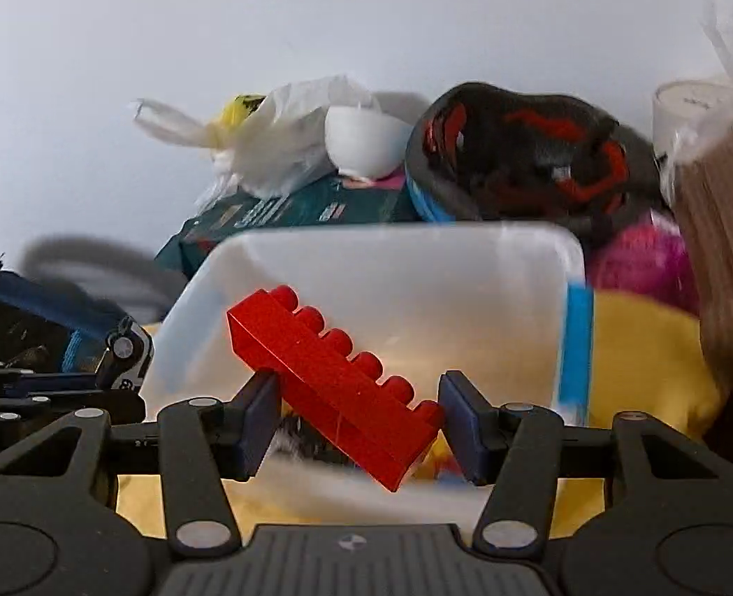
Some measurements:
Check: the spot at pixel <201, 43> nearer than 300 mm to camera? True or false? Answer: false
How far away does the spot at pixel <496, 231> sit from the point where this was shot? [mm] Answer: 318
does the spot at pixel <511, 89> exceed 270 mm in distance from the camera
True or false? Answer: true
